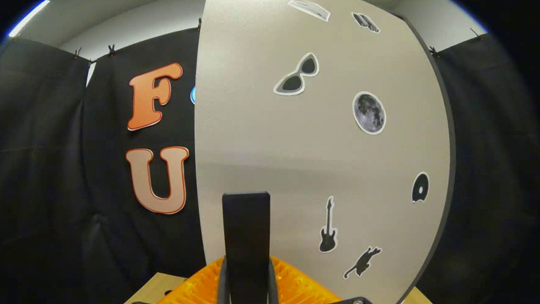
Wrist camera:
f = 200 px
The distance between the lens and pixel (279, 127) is 0.188 m.
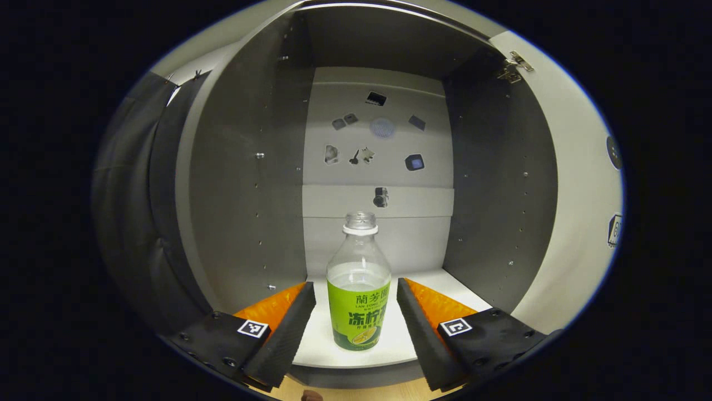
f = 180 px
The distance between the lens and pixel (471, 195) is 0.313 m.
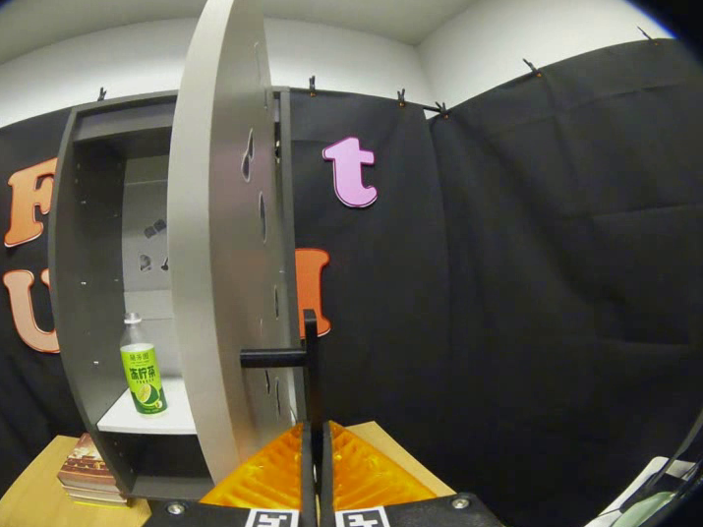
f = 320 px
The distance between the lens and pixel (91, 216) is 0.470 m.
